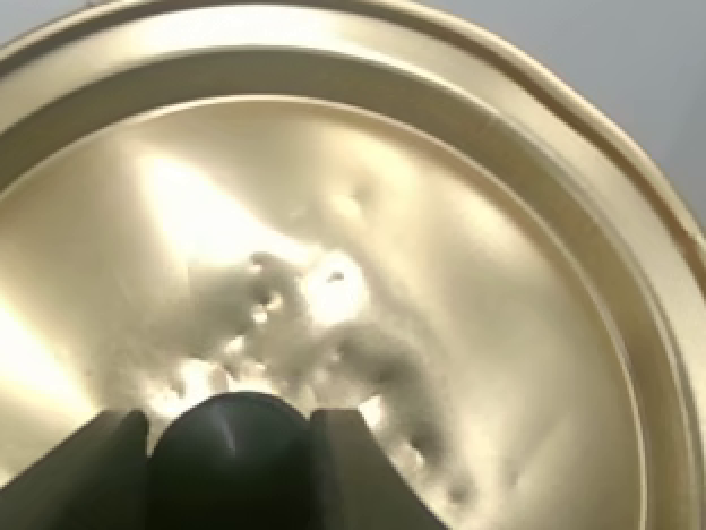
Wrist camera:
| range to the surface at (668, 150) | 52.9cm |
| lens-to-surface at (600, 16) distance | 48.6cm |
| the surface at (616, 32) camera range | 49.3cm |
